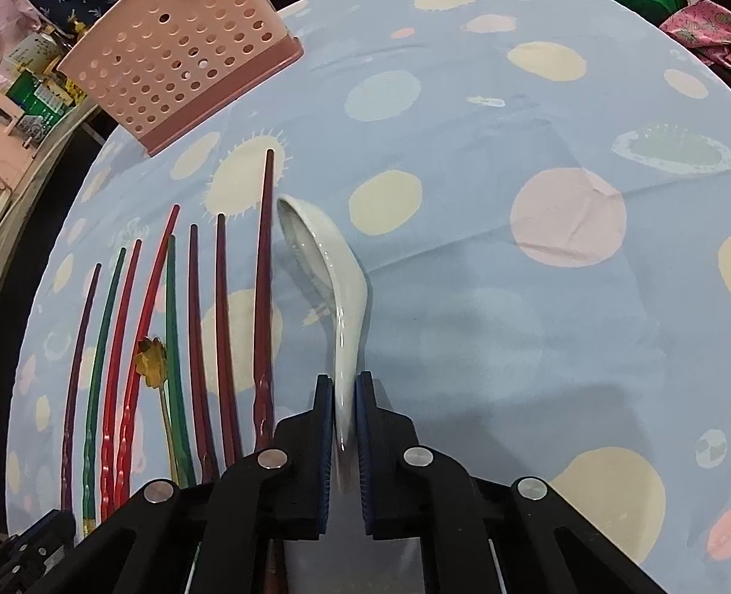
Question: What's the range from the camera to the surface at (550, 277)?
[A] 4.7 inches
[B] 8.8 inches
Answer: A

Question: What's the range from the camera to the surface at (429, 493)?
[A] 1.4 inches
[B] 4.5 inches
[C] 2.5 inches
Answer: C

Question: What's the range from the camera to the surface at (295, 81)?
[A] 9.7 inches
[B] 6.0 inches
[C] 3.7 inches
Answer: A

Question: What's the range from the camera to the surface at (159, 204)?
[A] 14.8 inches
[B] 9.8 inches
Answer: B

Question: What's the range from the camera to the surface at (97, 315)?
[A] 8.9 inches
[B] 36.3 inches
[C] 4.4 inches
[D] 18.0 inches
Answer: A

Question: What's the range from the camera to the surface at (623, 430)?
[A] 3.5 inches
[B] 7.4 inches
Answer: A

